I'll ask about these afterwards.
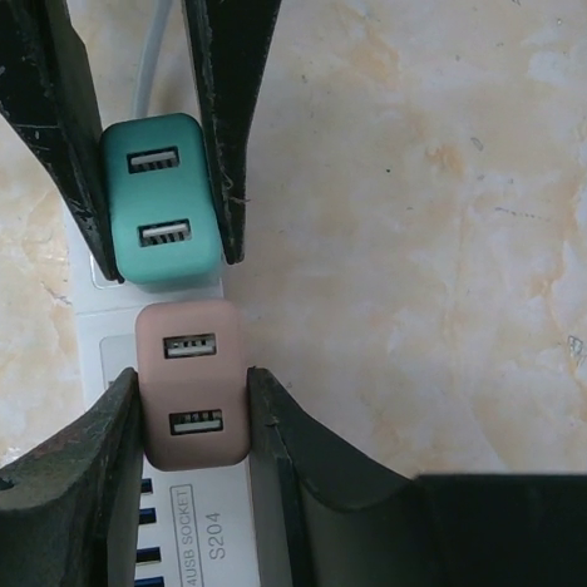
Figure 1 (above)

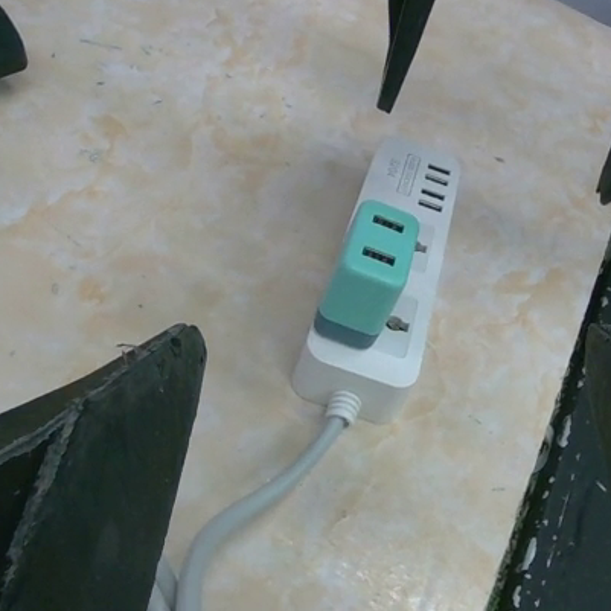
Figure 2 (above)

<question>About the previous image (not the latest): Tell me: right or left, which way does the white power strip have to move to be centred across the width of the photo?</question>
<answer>right</answer>
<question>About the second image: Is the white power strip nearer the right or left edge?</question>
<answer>right</answer>
